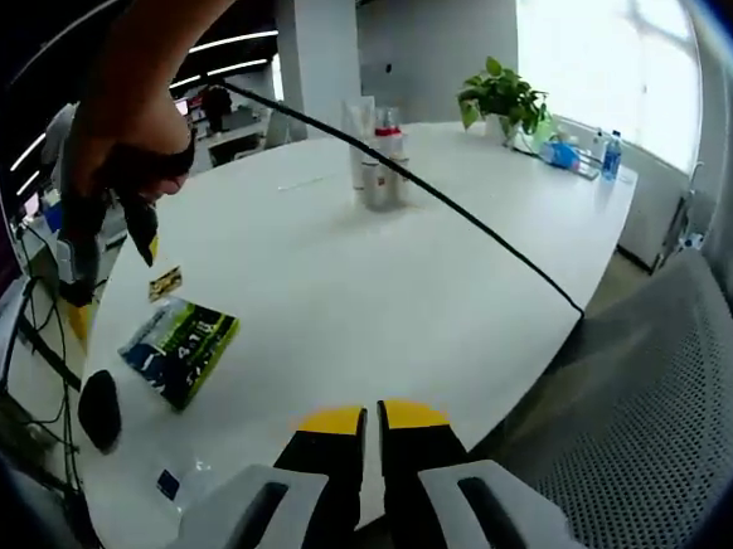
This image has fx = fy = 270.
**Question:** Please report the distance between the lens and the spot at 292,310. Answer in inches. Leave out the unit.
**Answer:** 10.6

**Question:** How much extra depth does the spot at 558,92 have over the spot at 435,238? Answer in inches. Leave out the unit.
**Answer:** 39.3

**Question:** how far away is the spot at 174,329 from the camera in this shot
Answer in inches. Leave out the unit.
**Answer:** 9.7

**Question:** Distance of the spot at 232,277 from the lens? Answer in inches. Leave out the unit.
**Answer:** 12.6

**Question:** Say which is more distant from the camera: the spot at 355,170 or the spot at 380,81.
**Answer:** spot at 380,81

